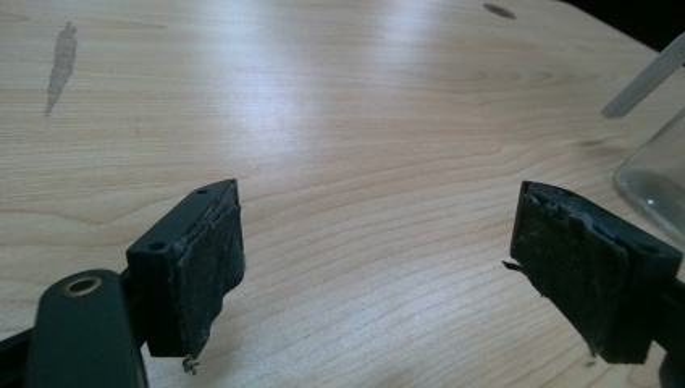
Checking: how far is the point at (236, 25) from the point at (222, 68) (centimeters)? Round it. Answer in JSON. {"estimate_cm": 7}
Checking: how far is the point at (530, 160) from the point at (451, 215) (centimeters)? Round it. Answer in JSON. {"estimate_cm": 9}
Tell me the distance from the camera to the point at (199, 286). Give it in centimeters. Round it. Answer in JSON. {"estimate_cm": 7}
